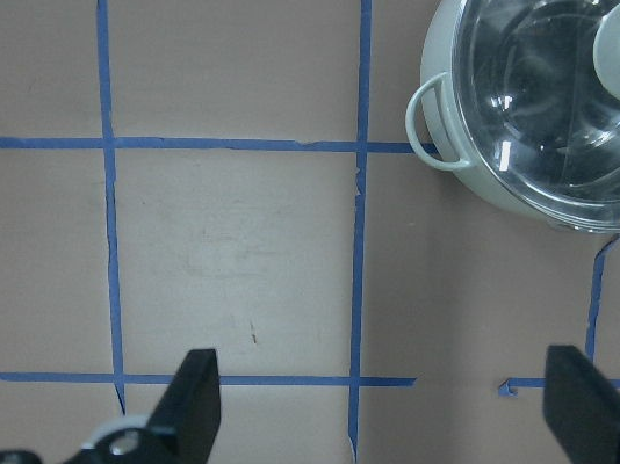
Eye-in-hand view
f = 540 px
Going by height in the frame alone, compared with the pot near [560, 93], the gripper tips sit lower.
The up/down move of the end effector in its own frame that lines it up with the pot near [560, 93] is 88 mm up.
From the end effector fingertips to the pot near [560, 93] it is 343 mm.
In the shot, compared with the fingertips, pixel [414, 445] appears lower.
